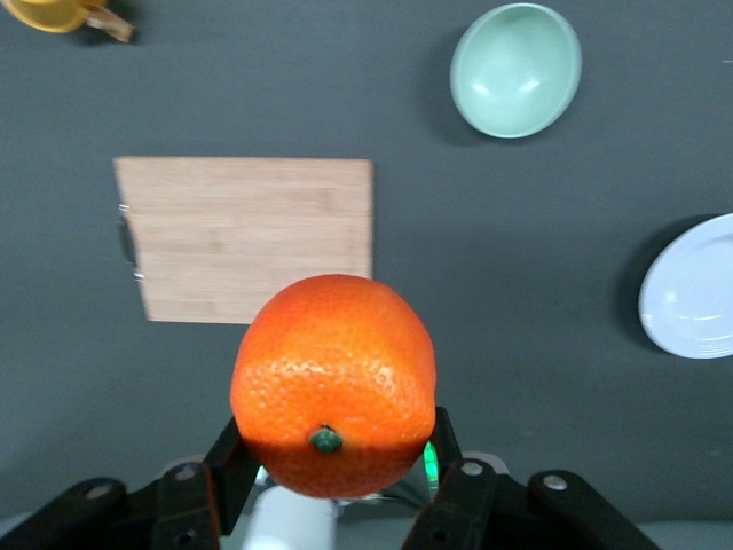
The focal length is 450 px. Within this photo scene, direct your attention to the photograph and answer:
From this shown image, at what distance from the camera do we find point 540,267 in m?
0.624

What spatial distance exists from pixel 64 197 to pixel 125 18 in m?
0.249

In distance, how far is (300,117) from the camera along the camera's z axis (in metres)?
0.556

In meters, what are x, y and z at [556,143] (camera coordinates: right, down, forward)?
(0.236, -0.172, 0.559)

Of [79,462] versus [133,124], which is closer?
[133,124]

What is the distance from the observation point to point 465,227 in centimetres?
60.5

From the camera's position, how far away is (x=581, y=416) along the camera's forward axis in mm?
719

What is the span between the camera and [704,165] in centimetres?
56.4

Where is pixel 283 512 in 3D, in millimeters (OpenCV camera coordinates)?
(-113, 305, 577)

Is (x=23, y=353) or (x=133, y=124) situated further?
(x=23, y=353)

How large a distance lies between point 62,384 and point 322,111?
0.613 m

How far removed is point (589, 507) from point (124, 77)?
0.642 metres

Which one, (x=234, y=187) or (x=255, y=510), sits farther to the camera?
(x=255, y=510)

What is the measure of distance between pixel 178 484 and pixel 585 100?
59.5 centimetres

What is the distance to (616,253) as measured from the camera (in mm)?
613

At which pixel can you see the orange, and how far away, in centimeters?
(332, 384), 12.5 centimeters

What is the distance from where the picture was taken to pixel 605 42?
0.514 m

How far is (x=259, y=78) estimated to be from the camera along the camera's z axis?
539mm
